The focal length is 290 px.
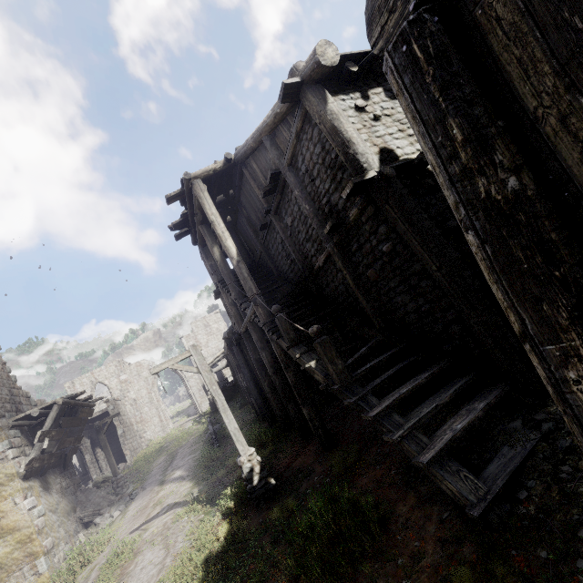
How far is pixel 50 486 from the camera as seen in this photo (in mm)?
13406

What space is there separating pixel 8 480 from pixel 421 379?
15795 mm

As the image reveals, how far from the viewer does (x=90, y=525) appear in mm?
14961

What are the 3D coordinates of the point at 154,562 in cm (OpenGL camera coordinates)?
(-359, -710, -764)

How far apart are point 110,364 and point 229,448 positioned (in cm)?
2626

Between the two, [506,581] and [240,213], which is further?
[240,213]

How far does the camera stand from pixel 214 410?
31.6m

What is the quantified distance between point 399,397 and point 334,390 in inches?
51.5

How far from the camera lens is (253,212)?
501 inches

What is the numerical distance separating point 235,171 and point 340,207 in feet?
23.2

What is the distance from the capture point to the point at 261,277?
45.0 feet

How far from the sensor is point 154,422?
34094 millimetres

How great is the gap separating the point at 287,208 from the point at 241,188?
12.7ft

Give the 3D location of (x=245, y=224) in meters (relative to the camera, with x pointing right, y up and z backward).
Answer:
(-2.26, 3.28, -14.30)

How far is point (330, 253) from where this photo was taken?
843 cm

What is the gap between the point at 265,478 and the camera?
26.8 feet

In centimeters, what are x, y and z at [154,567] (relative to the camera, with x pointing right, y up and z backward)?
(-348, -699, -739)

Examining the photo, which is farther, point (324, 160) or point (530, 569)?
point (324, 160)

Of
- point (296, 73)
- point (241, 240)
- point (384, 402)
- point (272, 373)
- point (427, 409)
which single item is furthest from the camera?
point (241, 240)

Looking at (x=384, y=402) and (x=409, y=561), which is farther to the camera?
(x=384, y=402)

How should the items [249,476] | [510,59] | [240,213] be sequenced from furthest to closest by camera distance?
[240,213]
[249,476]
[510,59]

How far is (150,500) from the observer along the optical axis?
44.7ft

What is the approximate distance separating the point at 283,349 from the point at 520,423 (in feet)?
20.2
